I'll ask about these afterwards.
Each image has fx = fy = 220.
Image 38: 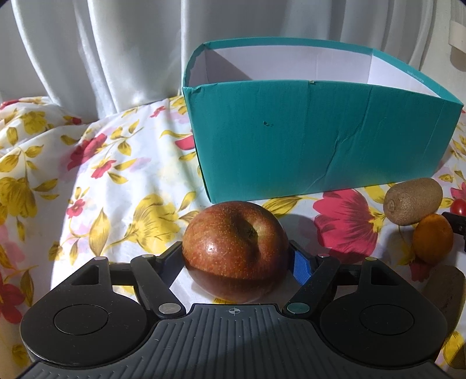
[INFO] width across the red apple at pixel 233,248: 56 millimetres
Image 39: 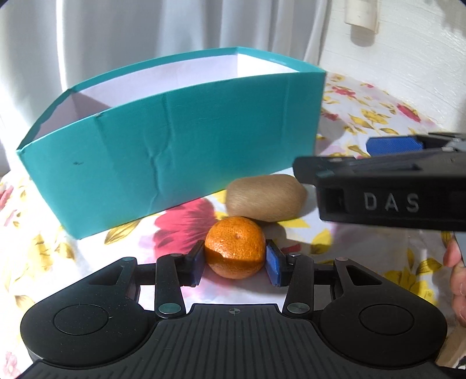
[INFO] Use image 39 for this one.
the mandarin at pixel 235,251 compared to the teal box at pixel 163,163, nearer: the mandarin
